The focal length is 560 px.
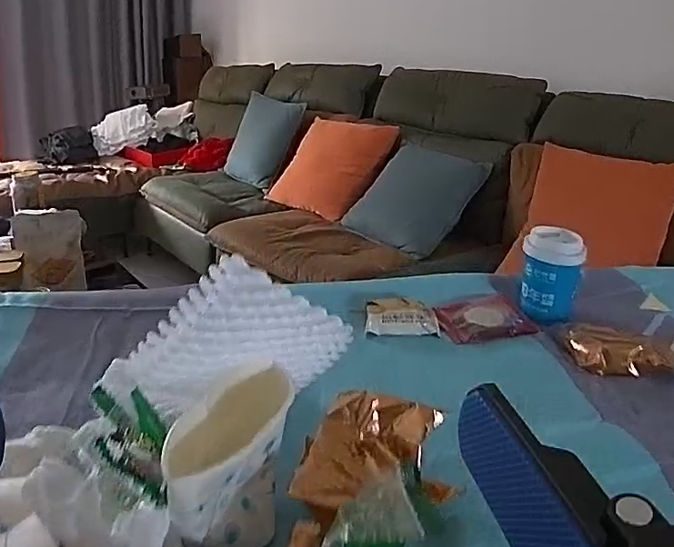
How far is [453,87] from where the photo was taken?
1.88 m

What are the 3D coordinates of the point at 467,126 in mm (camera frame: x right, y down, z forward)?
(448, -477, 1786)

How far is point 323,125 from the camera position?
2097 mm

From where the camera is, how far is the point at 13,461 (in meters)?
0.24

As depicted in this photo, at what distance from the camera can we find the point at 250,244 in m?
1.72

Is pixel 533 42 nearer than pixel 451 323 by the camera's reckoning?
No

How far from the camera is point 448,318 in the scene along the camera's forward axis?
47.2 centimetres

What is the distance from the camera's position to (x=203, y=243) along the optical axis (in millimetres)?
1976

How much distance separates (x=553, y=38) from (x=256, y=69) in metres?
1.66

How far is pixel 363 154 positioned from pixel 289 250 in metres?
0.52

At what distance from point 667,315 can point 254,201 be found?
178.8cm

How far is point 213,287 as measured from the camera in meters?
0.23

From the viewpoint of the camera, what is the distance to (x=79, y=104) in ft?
11.36

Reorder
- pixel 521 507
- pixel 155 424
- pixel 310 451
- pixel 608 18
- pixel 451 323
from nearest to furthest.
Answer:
pixel 521 507 < pixel 155 424 < pixel 310 451 < pixel 451 323 < pixel 608 18

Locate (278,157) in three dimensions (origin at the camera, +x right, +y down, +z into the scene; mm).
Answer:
(-237, -481, 2282)

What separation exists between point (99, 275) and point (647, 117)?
1.55 metres

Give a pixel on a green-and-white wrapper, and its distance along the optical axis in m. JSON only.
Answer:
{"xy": [125, 431], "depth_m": 0.227}

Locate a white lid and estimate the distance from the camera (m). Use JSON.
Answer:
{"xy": [554, 245], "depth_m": 0.456}

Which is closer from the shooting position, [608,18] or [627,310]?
[627,310]
